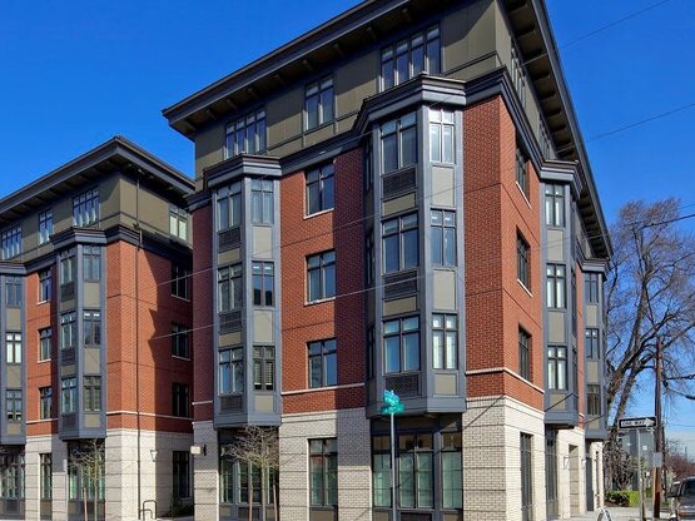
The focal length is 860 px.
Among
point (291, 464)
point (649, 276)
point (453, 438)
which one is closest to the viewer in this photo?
point (453, 438)

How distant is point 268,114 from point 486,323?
1278cm

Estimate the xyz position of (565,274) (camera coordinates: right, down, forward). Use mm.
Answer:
(8594, 568, 34153)

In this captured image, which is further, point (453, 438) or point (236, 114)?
point (236, 114)

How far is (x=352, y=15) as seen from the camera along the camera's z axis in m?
29.1

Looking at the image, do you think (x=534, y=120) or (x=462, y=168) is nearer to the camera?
(x=462, y=168)

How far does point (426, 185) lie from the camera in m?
25.9

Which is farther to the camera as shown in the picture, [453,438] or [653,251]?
[653,251]

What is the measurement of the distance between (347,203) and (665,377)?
97.5ft

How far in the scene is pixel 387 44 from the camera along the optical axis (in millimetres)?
29084

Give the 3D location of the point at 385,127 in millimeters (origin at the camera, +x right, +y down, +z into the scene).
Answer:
(1186, -4215, 27285)

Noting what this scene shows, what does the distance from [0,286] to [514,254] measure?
29240mm

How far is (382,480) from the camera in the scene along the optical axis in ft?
88.7

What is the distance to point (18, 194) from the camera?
44.5m

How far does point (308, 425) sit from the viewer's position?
1168 inches

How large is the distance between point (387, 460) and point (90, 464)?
681 inches

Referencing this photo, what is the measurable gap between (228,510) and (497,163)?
1617 centimetres

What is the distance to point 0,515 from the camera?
4479cm

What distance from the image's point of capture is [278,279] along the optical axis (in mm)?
31702

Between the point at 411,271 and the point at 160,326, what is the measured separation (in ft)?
61.6

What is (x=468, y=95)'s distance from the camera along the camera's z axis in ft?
87.0

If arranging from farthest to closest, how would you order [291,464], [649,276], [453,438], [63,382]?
[649,276], [63,382], [291,464], [453,438]

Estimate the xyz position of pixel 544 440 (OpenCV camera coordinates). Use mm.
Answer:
(6996, 6395, 30803)
